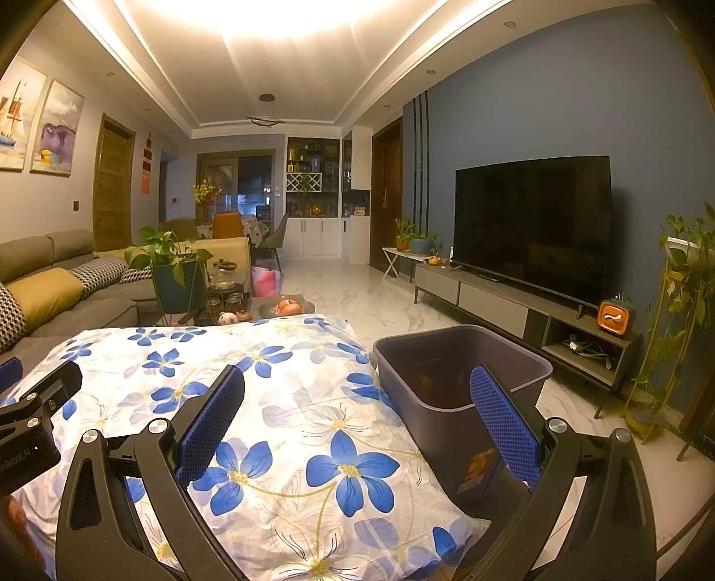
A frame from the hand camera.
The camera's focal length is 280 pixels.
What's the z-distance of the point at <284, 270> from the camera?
Estimated at 161.3 in.

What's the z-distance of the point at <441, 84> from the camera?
Estimated at 90.6 in.

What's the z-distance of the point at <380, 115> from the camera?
Estimated at 142.4 in.

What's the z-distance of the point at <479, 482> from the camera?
Estimated at 13.3 in.

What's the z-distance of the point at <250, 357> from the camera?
Estimated at 17.2 in.

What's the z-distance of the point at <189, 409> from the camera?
Estimated at 2.8 in.

